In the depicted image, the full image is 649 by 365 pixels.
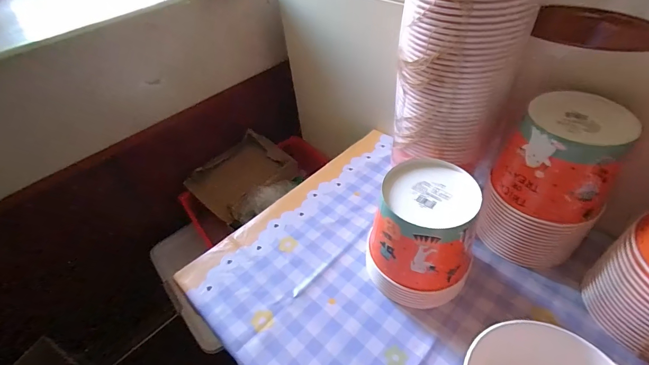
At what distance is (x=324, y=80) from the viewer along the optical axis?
3.846 ft

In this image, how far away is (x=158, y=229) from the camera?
1.097m

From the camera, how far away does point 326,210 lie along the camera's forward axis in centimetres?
69.9

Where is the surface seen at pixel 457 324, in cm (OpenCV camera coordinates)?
(20.4, 21.7, 51.6)

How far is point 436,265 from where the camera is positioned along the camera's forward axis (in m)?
0.466

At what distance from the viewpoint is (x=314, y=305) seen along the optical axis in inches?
21.55

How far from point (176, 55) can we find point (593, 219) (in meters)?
1.002

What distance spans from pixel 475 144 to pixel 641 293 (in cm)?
27.9

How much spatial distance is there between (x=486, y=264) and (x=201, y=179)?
0.877m

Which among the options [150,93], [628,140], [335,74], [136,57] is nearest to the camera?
[628,140]

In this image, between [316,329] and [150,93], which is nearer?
[316,329]

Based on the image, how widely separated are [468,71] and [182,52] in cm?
79.6

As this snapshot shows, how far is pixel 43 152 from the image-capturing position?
0.717 meters

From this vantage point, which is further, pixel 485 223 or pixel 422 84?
pixel 485 223

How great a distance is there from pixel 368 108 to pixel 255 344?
95.1 cm

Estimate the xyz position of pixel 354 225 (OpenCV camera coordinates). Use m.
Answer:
(0.060, 0.084, 0.662)

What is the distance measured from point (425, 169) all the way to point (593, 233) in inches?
14.60

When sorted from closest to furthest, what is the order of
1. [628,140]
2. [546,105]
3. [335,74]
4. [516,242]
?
[628,140]
[546,105]
[516,242]
[335,74]

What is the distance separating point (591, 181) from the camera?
43.9 centimetres

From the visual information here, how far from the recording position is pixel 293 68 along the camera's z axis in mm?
1092

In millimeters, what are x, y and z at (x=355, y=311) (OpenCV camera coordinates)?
(49, 205, 536)

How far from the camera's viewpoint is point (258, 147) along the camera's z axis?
1176mm
